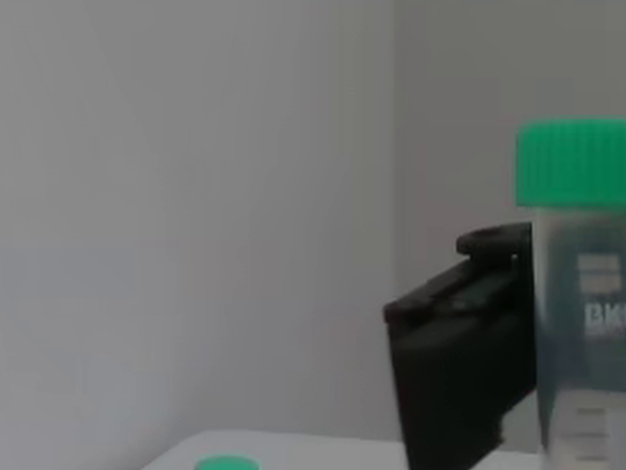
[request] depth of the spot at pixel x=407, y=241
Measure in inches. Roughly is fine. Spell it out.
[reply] forty-six inches
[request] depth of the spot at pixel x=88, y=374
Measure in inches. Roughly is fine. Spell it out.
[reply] twenty-eight inches
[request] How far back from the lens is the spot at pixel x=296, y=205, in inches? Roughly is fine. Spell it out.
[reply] thirty-eight inches
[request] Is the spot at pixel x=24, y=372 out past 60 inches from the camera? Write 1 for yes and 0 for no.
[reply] 0
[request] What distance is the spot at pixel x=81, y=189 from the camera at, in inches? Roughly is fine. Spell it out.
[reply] twenty-eight inches
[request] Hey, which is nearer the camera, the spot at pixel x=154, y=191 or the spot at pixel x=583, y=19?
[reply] the spot at pixel x=154, y=191
